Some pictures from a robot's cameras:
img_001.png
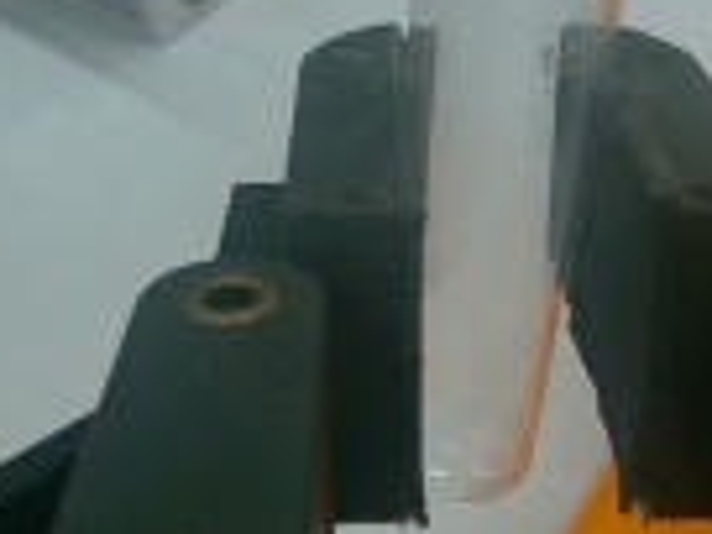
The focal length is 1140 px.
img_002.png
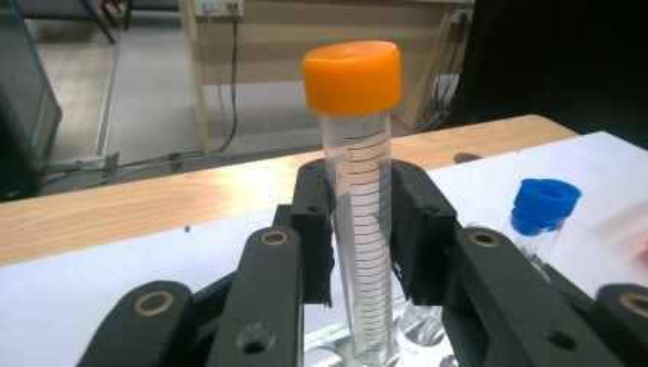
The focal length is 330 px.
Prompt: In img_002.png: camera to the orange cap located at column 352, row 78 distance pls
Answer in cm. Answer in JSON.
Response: {"value_cm": 7.3}

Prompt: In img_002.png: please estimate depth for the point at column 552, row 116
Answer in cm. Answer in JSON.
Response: {"value_cm": 117.1}

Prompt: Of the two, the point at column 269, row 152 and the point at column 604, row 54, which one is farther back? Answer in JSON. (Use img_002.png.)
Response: {"value": "point at column 269, row 152"}

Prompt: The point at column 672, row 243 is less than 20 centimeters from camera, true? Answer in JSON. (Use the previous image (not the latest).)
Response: {"value": true}

